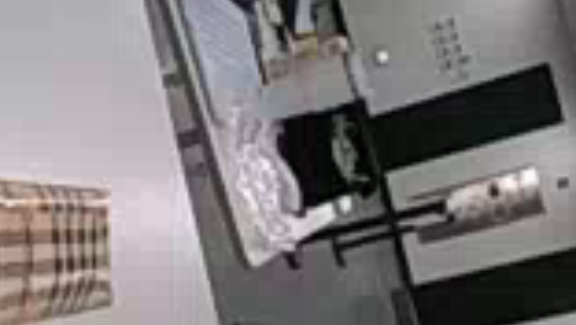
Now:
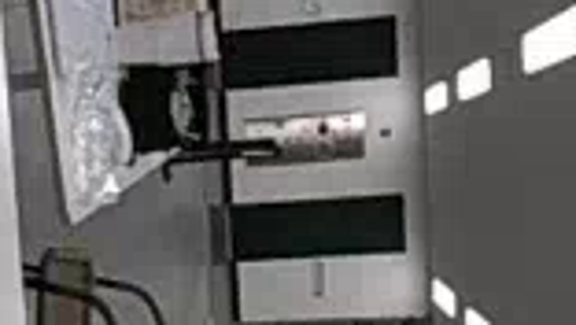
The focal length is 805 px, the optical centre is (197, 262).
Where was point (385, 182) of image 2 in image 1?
[574, 234]
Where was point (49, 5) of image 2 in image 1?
[198, 63]
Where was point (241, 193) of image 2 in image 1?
[420, 272]
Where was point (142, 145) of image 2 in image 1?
[310, 198]
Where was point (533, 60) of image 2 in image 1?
out of view
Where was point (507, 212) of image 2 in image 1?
out of view
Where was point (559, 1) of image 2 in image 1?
out of view
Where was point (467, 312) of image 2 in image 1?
out of view
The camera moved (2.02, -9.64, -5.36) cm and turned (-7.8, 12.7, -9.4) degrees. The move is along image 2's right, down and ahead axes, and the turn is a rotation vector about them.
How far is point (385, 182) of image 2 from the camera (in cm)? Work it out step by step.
Same point in image 1: (574, 234)
Lens distortion: small
Without the rotation = (574, 234) rotated by (7.8, -12.7, 9.4) degrees = (385, 174)
Shift in y = 174 - 182 = -8 px, too small to triangulate
Depth: about 989.2 cm
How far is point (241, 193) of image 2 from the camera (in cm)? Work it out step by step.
Same point in image 1: (420, 272)
Lens distortion: small
Without the rotation = (420, 272) rotated by (7.8, -12.7, 9.4) degrees = (242, 184)
Shift in y = 184 - 193 = -9 px, too small to triangulate
Depth: about 1009.9 cm
